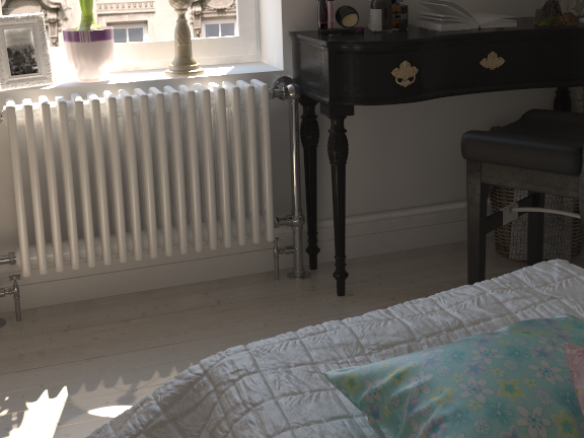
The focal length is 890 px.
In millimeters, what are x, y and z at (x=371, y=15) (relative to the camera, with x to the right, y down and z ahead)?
(256, -652, 2822)

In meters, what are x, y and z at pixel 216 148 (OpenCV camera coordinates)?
(-0.24, -0.23, 2.87)

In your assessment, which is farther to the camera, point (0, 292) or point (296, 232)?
point (296, 232)

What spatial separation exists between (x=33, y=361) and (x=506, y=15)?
1823 mm

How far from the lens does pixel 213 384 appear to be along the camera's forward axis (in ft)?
4.49

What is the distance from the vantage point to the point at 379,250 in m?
3.25

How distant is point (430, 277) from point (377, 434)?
1.91 meters

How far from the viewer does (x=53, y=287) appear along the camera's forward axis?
2901mm

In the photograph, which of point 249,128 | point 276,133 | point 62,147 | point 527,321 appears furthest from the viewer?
point 276,133

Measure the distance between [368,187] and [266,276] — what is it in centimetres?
48

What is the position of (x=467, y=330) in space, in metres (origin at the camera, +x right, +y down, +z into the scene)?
(0.27, 0.17, 1.40)

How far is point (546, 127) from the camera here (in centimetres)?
256

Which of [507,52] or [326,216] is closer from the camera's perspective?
[507,52]

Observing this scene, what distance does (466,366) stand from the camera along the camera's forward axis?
105 centimetres

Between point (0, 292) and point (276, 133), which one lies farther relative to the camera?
point (276, 133)

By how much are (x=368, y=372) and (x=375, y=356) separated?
9.2 inches

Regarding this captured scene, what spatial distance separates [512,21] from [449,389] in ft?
7.48

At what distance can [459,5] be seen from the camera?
2.80m

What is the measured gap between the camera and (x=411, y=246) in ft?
10.8

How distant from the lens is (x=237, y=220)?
2.89 metres

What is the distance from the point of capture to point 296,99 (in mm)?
2886

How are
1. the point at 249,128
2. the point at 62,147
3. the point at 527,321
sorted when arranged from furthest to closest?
the point at 249,128
the point at 62,147
the point at 527,321

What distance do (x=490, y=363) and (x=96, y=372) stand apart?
5.34 feet
